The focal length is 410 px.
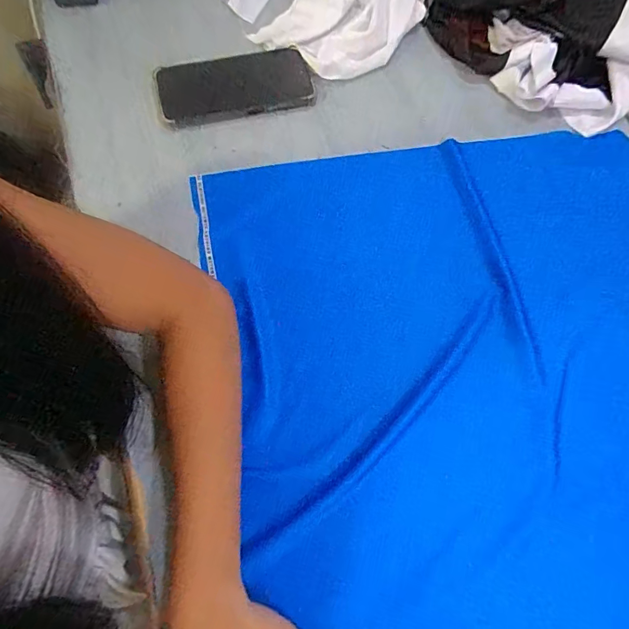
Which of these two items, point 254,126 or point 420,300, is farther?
point 254,126

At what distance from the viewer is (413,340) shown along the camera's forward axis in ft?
1.310

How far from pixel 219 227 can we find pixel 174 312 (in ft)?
0.449

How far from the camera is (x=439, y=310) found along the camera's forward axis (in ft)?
1.339

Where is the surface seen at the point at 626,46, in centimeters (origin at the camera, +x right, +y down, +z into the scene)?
(35.9, -30.9, 47.4)

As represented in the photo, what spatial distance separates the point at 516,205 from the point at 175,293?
34.9cm

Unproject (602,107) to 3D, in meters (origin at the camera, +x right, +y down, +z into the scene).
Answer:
(0.337, -0.242, 0.482)

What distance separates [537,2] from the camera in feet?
1.572

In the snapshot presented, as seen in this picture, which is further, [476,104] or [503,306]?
[476,104]

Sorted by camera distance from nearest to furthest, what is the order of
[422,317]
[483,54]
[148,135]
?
[422,317], [148,135], [483,54]

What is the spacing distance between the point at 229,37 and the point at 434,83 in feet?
0.845

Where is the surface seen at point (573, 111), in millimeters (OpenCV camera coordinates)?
(306, -240, 487)

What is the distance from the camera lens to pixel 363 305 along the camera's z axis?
1.345 ft

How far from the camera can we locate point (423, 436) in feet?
1.227

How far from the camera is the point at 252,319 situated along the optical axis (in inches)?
15.42

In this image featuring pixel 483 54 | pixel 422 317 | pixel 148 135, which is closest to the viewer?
pixel 422 317

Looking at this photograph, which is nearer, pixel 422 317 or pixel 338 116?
pixel 422 317

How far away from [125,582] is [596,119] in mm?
707

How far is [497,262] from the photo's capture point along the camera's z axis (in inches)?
16.41

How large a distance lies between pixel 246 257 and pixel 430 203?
0.648 ft

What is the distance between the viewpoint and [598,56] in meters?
0.482

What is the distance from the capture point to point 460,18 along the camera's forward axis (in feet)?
1.695

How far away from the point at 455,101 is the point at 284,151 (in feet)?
0.692
